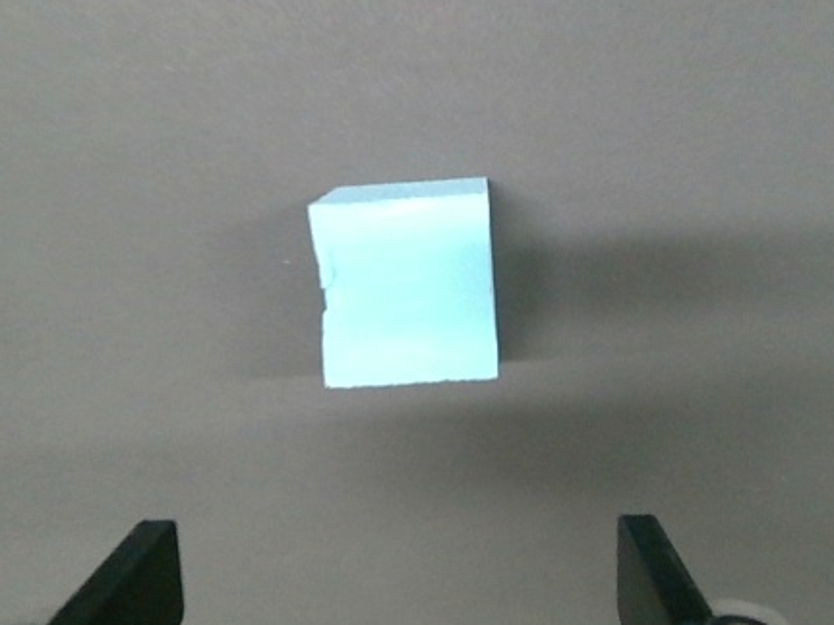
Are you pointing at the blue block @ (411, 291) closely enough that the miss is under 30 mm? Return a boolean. false
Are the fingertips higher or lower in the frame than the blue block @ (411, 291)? lower
